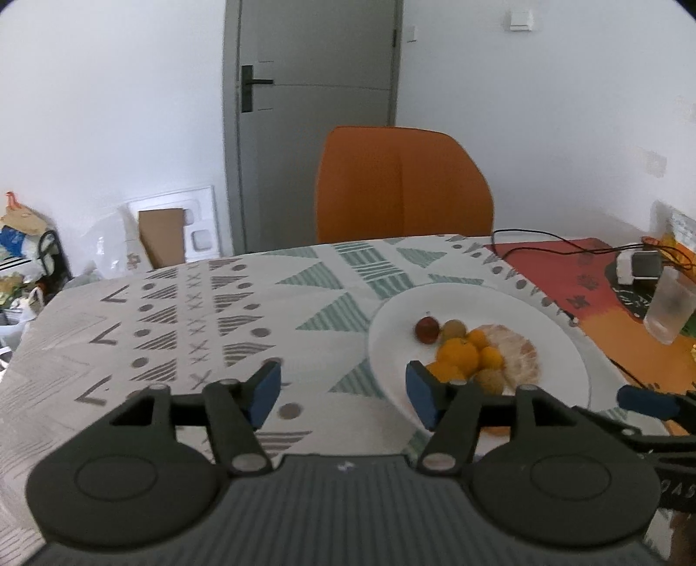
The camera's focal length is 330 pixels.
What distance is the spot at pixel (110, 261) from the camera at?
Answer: ~4.0 feet
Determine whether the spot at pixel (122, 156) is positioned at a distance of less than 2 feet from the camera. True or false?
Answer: false
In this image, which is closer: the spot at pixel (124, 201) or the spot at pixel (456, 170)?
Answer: the spot at pixel (456, 170)
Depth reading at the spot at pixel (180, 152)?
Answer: ~4.3 feet
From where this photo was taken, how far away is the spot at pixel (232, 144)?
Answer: ~4.5 feet
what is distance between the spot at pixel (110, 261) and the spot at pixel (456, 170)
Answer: ~4.8 feet
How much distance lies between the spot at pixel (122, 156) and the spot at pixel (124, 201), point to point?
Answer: ~0.8 feet
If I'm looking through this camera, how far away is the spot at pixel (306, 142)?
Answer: ~4.9 feet
